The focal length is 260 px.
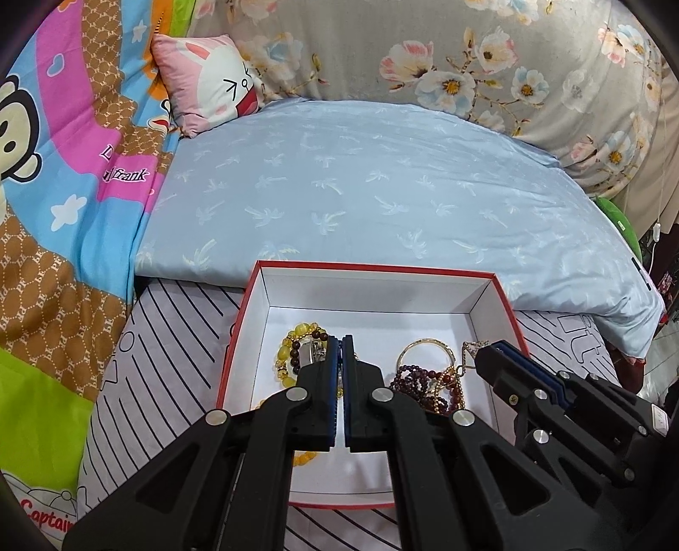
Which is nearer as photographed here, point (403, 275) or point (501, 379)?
point (501, 379)

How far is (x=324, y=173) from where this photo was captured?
39.9 centimetres

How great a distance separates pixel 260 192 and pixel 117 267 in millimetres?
224

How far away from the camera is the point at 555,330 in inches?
10.09

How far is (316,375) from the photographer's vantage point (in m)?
0.09

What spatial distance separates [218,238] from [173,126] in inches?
20.07

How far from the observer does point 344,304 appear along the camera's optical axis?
25.9 cm

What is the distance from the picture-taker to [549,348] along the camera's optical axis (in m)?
0.24

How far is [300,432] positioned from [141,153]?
518 millimetres

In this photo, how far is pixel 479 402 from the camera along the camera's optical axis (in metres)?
0.20

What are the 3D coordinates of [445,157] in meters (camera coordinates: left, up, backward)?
(-0.250, 0.277, -0.535)

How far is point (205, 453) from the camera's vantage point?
50 millimetres

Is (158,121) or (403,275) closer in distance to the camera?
(403,275)

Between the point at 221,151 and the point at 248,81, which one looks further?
the point at 248,81

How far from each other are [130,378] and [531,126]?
1315 millimetres

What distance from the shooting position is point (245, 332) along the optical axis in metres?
0.19

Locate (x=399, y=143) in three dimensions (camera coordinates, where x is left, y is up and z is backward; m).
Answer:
(-0.144, 0.319, -0.561)

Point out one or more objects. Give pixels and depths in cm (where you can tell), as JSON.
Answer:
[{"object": "thin gold chain", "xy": [467, 354]}, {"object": "cartoon blanket", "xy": [64, 212]}, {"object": "blue quilt", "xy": [361, 191], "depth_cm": 37.0}, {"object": "box", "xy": [374, 297], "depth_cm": 25.0}]
